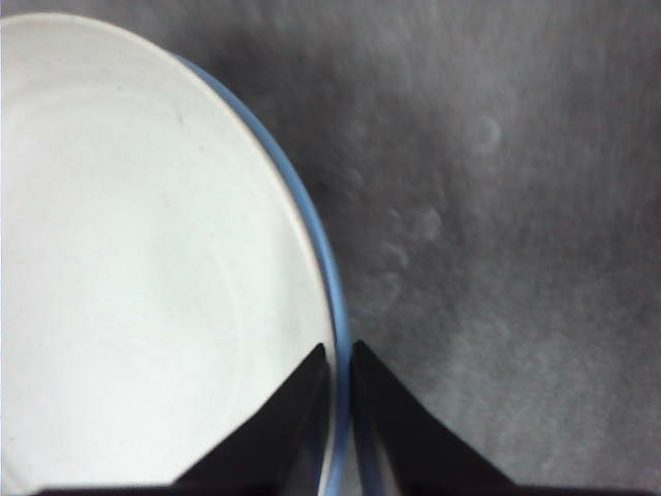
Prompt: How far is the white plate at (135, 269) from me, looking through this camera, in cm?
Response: Roughly 15.9 centimetres.

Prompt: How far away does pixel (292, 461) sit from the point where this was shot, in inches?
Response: Roughly 2.9 inches.

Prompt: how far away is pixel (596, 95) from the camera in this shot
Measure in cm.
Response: Roughly 18.1 centimetres.

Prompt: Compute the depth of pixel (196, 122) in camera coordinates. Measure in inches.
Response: Roughly 5.5 inches.

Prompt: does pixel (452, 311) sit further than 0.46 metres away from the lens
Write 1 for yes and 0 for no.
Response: 0

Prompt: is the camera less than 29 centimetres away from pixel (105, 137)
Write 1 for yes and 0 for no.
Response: 1

